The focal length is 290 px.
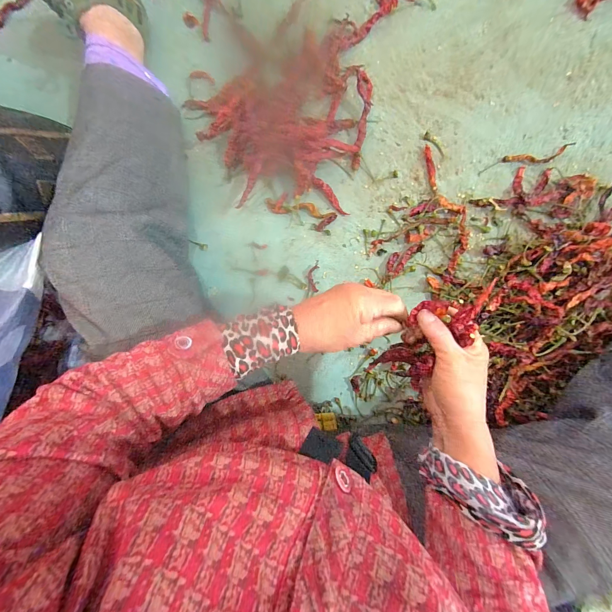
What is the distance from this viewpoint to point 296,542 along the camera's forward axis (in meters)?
0.159

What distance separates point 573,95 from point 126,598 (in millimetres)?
693

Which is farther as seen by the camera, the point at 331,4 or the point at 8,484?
the point at 331,4

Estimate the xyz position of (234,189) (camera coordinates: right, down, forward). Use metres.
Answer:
(-0.114, -0.187, 0.464)

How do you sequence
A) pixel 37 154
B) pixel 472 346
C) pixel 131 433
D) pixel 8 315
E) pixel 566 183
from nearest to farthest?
pixel 131 433 < pixel 472 346 < pixel 8 315 < pixel 37 154 < pixel 566 183

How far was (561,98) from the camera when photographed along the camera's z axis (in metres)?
0.425

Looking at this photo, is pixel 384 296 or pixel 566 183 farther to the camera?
pixel 566 183

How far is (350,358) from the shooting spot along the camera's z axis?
17.83 inches

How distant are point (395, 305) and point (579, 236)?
312mm

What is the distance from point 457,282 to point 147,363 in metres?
0.415

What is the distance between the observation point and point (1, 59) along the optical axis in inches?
18.28

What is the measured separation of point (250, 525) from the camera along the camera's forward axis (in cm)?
15.0

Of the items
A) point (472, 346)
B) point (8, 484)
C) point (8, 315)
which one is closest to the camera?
point (8, 484)

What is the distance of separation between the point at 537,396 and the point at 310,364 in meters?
0.325

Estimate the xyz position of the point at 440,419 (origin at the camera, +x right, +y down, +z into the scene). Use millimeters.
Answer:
(128, 108, 275)

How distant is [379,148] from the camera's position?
445 mm

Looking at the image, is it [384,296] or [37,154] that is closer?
[384,296]

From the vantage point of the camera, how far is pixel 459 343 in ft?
0.889

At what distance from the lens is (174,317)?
0.342 m

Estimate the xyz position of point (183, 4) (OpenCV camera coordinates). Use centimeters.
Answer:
(-19.3, -47.5, 45.7)

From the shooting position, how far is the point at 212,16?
45.8cm

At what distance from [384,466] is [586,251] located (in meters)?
0.384

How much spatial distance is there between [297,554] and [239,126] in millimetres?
513
